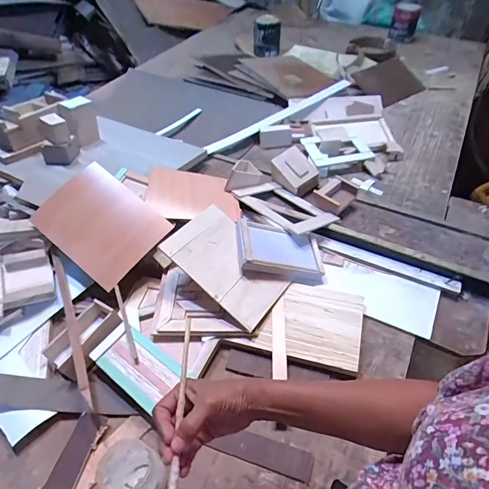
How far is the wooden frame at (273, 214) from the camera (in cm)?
79.2
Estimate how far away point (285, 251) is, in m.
0.679
